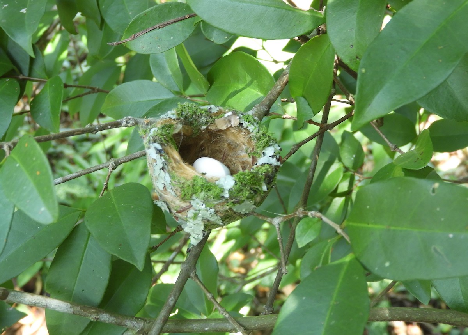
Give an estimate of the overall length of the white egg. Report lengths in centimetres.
1.4 cm
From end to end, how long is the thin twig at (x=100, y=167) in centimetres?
2.9 cm
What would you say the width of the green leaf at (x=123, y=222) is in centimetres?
2.2 cm
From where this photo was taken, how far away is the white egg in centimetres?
22.4 cm
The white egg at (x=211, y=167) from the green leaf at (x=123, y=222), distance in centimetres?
5.5 cm
